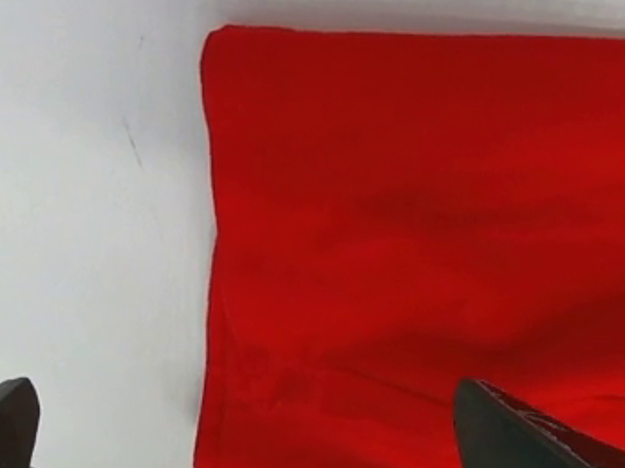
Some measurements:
The shirt located at (517,282) is positioned to the gripper's right.
The remaining forward travel before the fingers are even with the shirt located at (517,282) is 5.5 cm.
